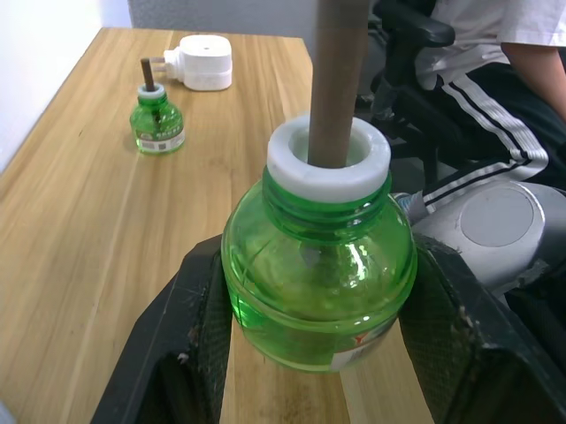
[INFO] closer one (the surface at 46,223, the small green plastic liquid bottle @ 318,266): small green plastic liquid bottle @ 318,266
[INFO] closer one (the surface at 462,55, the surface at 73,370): surface at 73,370
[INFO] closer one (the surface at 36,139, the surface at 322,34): surface at 322,34
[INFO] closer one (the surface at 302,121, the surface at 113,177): surface at 302,121
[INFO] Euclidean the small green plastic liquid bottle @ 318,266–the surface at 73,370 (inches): 6.2
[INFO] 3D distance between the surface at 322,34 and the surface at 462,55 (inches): 36.9
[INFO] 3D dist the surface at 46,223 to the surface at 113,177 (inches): 2.1
